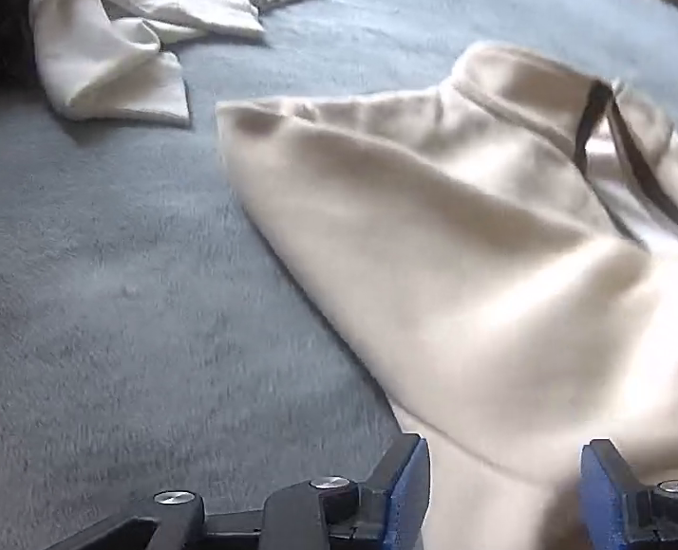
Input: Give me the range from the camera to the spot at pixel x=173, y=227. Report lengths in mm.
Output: 273 mm
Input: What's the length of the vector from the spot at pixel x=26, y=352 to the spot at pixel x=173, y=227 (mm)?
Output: 83 mm
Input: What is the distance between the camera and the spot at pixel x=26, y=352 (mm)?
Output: 210 mm
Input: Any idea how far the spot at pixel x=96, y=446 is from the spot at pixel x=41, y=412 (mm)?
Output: 21 mm
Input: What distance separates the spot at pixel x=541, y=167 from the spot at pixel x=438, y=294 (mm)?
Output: 151 mm
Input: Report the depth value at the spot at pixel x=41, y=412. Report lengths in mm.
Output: 195 mm
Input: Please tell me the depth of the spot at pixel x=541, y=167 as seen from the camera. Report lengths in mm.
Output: 367 mm
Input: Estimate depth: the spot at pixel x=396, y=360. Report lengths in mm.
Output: 224 mm
